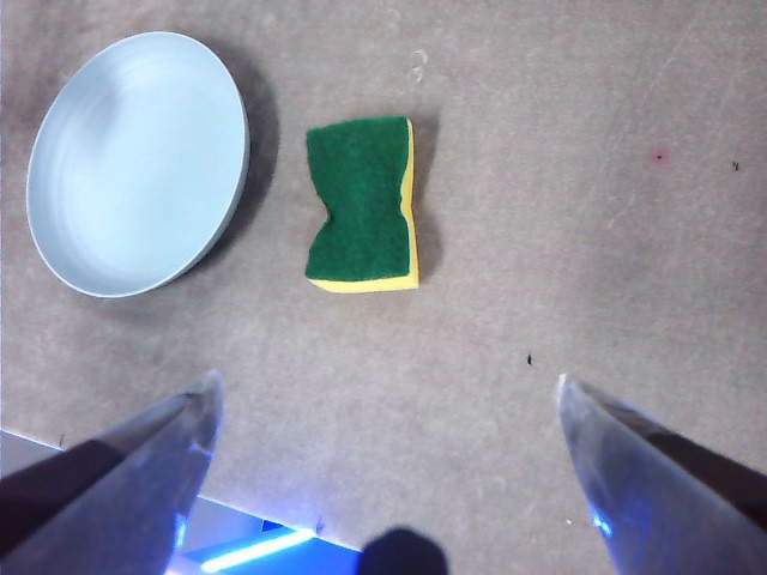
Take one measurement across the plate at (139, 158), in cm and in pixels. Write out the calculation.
Physical span ≈ 20.1 cm
Edge pixels: (95, 295), (182, 35)
Span in the image = √((182 − 95)² + (295 − 35)²) = 274 px
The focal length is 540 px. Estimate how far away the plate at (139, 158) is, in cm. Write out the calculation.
Depth = focal length × physical span ÷ span in the image = 540 × 20.1 ÷ 274 = 39.6 cm
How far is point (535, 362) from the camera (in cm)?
30.7
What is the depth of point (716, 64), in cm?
29.8
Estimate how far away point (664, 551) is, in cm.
7.3
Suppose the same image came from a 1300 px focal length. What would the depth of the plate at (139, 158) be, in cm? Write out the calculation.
Depth = focal length × physical span ÷ span in the image = 1300 × 20.1 ÷ 274 = 95.4 cm
